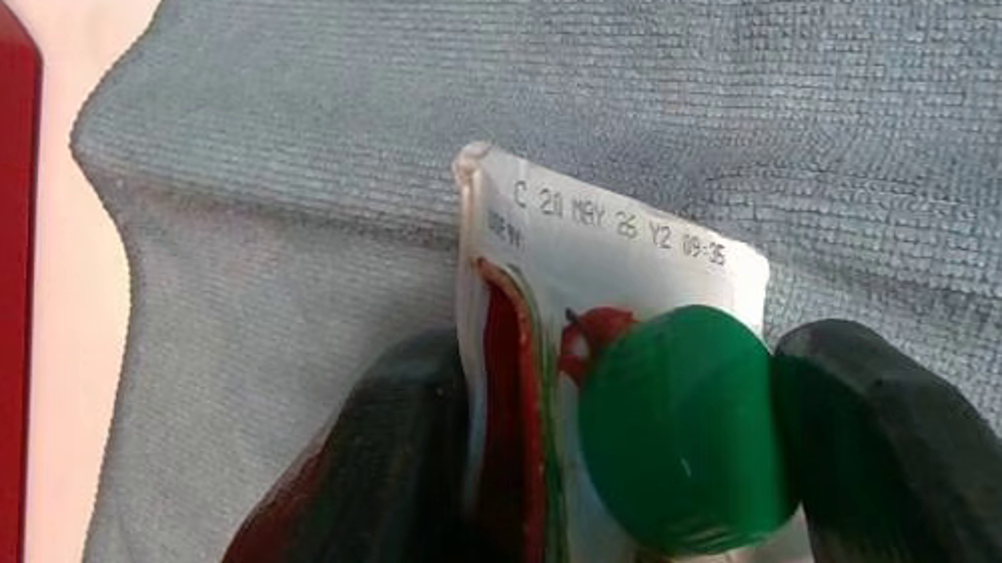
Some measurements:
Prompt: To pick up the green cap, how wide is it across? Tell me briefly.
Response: 2.1 centimeters or so.

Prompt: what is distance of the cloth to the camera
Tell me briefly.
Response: 12.1 centimeters or so.

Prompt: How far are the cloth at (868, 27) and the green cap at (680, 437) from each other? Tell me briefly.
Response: 7.3 centimeters

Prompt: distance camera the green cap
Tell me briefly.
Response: I'd say 8.4 centimeters.

